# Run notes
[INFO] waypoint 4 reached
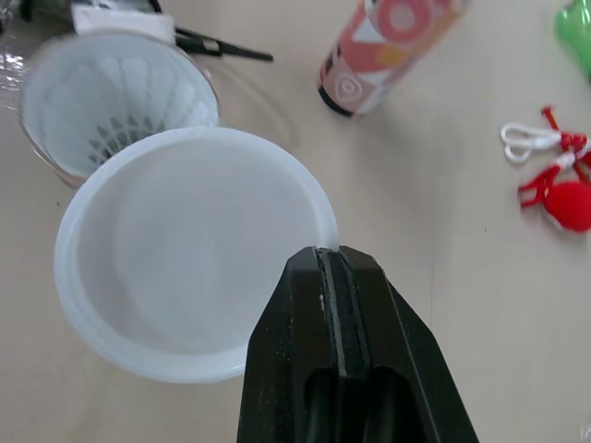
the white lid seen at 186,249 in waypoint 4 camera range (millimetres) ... 113
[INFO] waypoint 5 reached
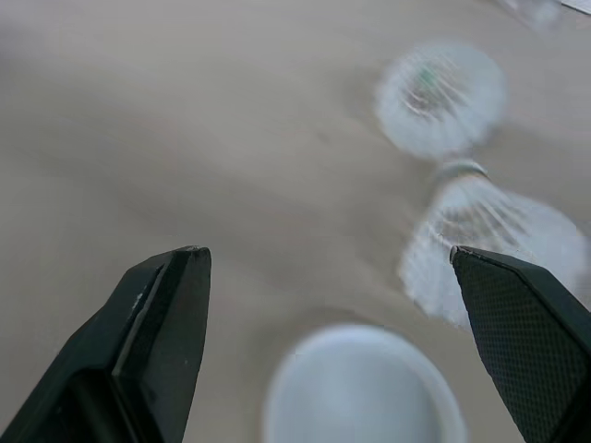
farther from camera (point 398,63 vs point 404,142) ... point 398,63
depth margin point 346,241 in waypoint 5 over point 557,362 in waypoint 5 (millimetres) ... 89
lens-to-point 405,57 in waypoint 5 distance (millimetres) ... 227
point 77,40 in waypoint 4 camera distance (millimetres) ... 135
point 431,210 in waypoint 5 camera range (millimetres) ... 165
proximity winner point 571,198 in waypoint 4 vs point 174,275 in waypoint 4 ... point 174,275 in waypoint 4
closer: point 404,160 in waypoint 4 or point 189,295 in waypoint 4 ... point 189,295 in waypoint 4
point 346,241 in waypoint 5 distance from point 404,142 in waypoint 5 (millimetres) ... 72
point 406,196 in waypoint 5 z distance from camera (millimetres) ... 169
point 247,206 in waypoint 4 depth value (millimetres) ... 113
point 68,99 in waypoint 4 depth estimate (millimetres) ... 142
